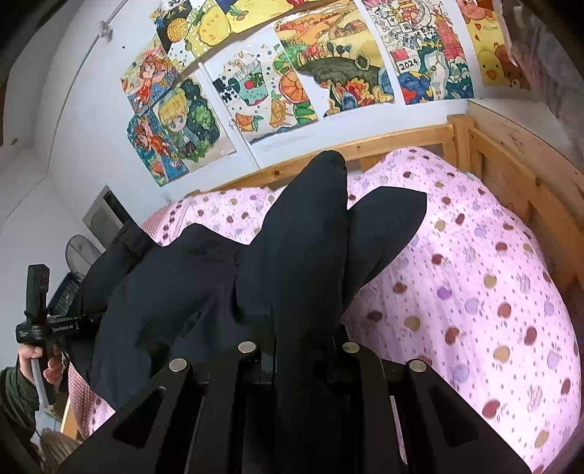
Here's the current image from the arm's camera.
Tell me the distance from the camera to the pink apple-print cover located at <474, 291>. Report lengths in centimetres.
approximately 18.6 centimetres

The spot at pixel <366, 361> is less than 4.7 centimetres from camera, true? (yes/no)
no

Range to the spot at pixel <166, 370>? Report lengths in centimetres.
approximately 6.2 centimetres

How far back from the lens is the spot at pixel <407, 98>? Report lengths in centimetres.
approximately 49.1 centimetres

